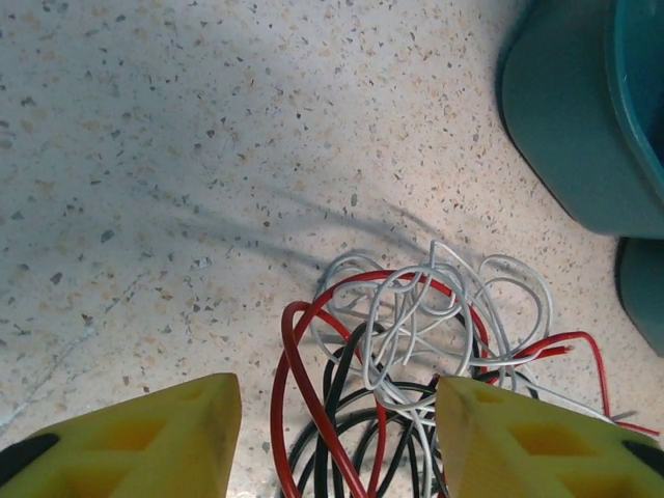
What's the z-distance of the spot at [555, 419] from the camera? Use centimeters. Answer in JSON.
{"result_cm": 6.9}
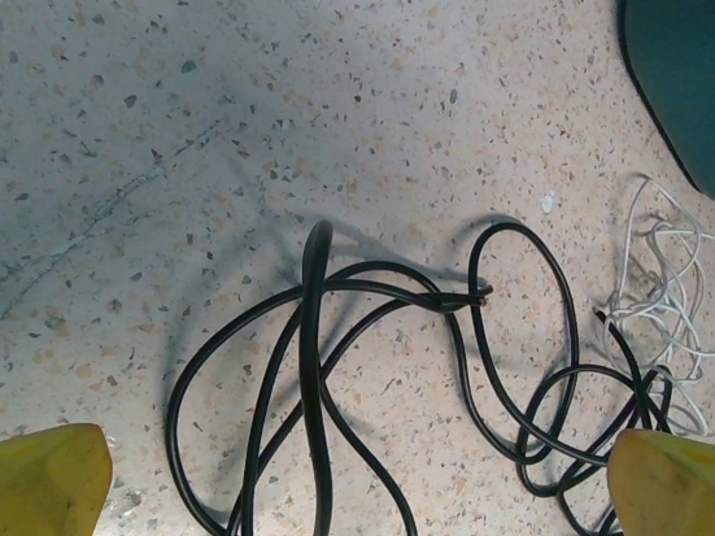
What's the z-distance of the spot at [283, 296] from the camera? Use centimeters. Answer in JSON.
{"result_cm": 15.0}
